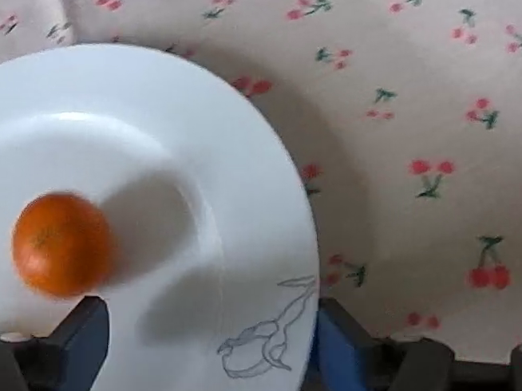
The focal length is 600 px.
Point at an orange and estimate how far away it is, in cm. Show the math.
Position in the image: (61, 242)
Edges: (14, 268), (109, 223)
Span in the image = √((109 - 14)² + (268 - 223)²) = 105 px
Real span ≈ 3.3 cm
Depth = focal length × real span / span in the image = 600 × 3.3 / 105 = 18.9 cm
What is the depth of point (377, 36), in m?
0.22
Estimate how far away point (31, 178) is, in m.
0.22
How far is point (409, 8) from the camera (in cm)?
21.9
